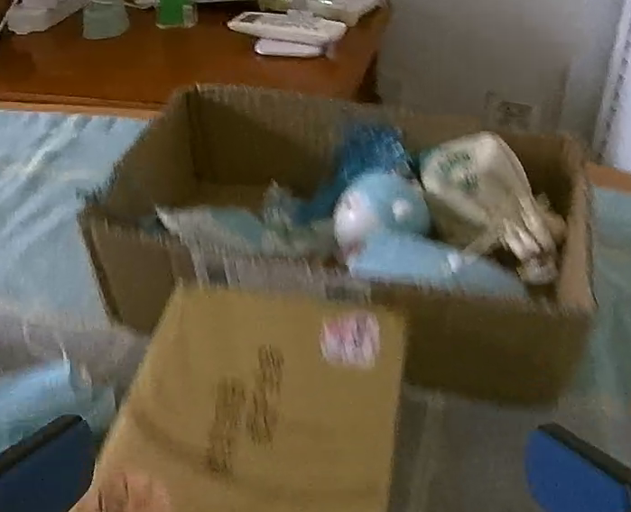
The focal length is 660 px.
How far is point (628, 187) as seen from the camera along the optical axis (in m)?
0.44

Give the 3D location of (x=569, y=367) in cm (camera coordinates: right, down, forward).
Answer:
(10.7, 4.7, 26.7)

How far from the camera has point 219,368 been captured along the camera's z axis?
234mm

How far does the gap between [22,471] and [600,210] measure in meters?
0.40

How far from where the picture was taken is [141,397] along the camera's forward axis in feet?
0.74

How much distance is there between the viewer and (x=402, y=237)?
319 millimetres

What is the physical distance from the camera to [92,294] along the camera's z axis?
0.35 m

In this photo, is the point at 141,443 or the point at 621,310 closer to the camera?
the point at 141,443

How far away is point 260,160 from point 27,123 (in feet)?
0.76

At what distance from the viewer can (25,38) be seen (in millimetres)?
816

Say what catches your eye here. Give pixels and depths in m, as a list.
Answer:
- closed box (264,446): 0.209 m

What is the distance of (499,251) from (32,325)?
24.8 centimetres

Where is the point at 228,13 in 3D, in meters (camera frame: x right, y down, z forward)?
(-0.115, -0.322, 0.849)

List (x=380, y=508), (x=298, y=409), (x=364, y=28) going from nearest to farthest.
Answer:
1. (x=380, y=508)
2. (x=298, y=409)
3. (x=364, y=28)

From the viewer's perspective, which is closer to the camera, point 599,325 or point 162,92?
point 599,325

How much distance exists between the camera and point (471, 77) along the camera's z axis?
0.99 meters

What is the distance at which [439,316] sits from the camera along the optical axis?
26.5cm

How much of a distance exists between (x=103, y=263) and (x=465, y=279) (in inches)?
6.49
